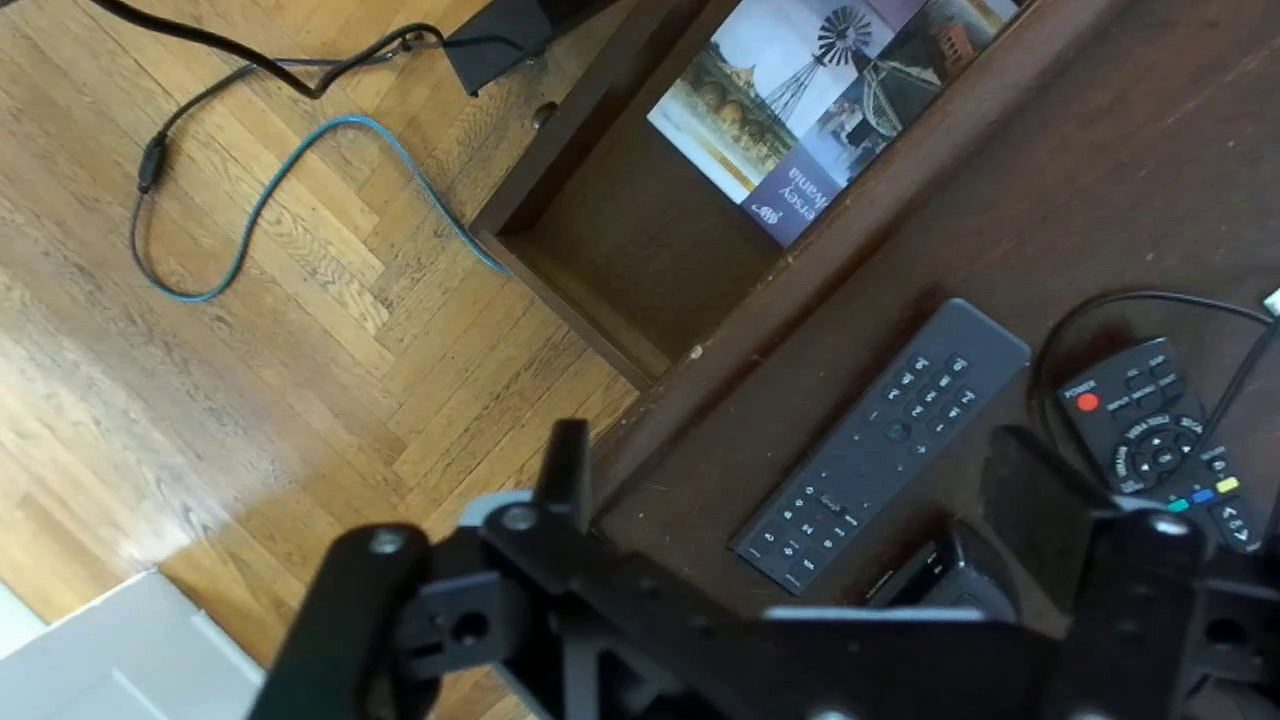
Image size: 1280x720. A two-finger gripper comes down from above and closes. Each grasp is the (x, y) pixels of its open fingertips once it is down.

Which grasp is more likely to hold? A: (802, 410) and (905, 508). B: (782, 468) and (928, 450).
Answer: A

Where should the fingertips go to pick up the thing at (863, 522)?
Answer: [[811, 408], [919, 485]]

